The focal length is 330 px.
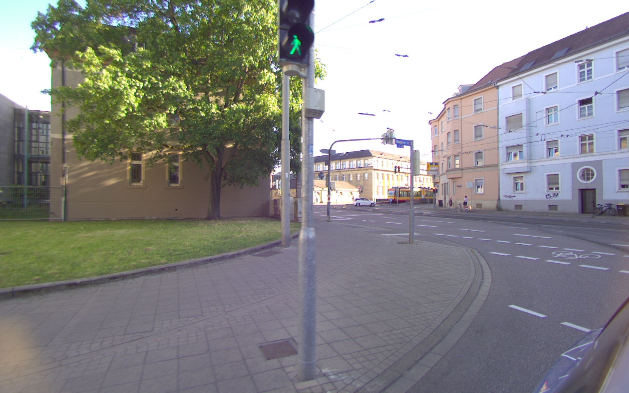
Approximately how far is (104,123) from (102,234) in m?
5.49

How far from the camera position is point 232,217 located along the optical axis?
66.4 ft

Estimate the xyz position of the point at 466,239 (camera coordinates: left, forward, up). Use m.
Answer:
(-5.51, 11.50, -1.58)

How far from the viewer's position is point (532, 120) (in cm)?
3538

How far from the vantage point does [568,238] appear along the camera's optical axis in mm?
11488

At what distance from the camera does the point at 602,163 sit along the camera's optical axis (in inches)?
1167

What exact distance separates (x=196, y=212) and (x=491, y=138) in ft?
117

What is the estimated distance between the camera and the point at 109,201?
806 inches

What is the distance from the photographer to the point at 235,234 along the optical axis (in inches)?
464

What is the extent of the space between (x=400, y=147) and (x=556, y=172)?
31601 mm

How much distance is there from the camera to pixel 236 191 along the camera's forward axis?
23.5 metres

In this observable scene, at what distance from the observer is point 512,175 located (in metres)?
37.6

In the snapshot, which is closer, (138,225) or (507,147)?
(138,225)

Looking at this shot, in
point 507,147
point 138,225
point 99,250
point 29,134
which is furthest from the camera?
point 507,147

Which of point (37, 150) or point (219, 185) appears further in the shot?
point (37, 150)

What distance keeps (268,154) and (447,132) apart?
36.8 m

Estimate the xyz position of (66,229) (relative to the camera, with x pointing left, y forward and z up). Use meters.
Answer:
(9.88, 13.15, -1.43)

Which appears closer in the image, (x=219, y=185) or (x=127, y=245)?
(x=127, y=245)

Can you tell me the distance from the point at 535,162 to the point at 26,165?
169 ft

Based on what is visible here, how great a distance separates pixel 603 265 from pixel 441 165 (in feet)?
169

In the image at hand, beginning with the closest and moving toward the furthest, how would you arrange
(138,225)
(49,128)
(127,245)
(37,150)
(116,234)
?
(127,245)
(116,234)
(138,225)
(49,128)
(37,150)

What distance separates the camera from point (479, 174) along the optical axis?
41.6 metres

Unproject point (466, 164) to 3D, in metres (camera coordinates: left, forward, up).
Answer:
(-20.86, 43.50, 3.63)
